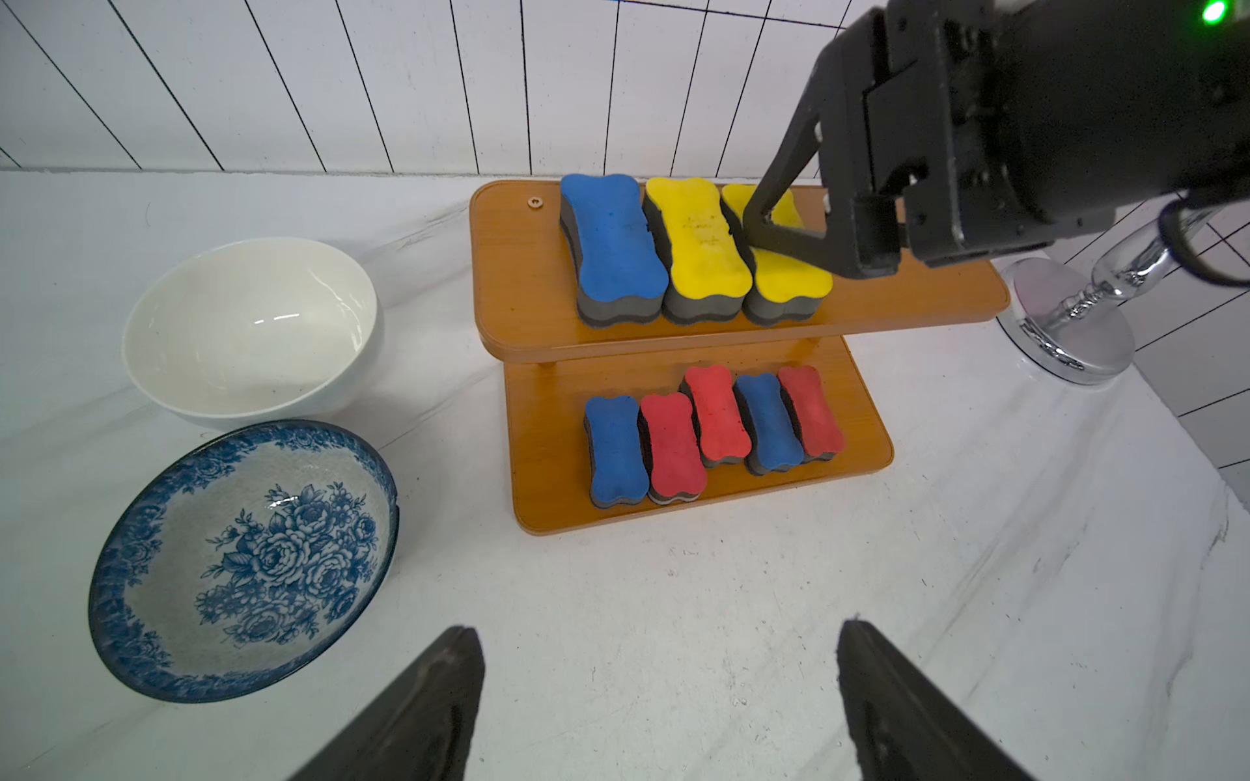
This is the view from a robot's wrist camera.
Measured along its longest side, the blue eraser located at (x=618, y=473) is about 6.7 cm.
